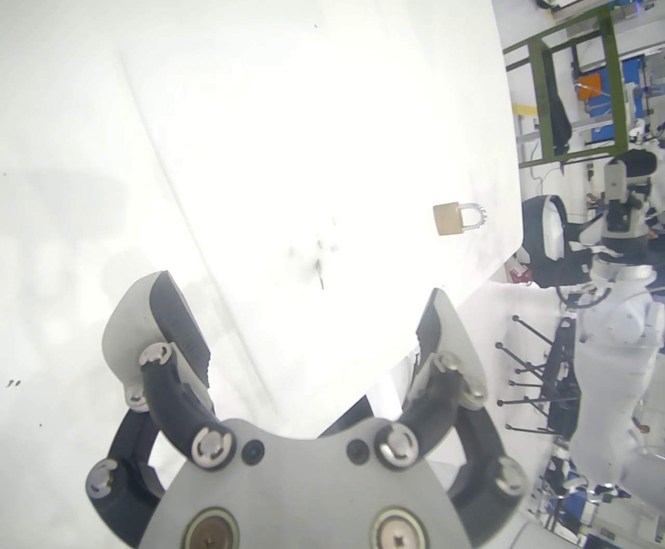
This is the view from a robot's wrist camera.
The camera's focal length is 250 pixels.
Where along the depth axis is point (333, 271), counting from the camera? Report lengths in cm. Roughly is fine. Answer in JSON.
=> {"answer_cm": 25}
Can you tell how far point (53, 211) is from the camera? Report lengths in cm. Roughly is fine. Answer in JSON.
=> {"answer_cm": 13}
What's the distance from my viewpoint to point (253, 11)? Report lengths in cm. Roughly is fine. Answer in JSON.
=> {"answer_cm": 18}
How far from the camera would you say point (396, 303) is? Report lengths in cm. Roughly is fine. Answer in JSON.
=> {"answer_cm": 31}
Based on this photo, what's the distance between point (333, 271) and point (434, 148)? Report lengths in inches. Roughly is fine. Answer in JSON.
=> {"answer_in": 10}
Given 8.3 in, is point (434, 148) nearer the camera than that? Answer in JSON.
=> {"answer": false}
